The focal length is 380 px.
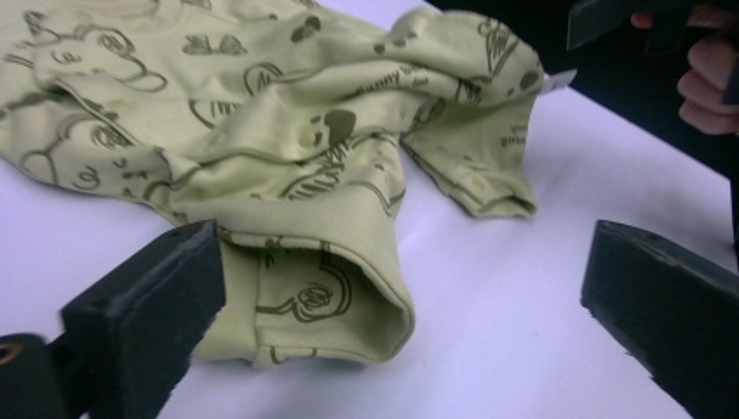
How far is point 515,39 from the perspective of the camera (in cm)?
22.7

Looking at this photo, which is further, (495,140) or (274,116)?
(495,140)

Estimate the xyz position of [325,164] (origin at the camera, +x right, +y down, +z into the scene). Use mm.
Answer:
(-23, -23, 193)

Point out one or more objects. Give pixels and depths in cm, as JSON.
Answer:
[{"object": "leg cuff", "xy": [323, 302], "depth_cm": 16.1}]

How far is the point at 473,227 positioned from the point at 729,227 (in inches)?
11.78

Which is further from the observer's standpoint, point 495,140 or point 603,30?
point 495,140

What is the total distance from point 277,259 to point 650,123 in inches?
19.88

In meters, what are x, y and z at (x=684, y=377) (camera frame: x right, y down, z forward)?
(0.056, 0.030, 0.067)

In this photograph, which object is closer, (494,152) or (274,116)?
(274,116)

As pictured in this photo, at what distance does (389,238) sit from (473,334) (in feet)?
0.252

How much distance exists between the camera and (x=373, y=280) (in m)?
0.136

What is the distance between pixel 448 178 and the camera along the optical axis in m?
0.255

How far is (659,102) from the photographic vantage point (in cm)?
45.6

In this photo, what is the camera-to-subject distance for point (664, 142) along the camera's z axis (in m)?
0.456

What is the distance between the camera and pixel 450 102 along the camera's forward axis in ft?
0.810

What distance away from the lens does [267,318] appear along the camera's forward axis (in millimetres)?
153

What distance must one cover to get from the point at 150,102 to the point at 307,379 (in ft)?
0.522

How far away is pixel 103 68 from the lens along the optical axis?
0.227 m
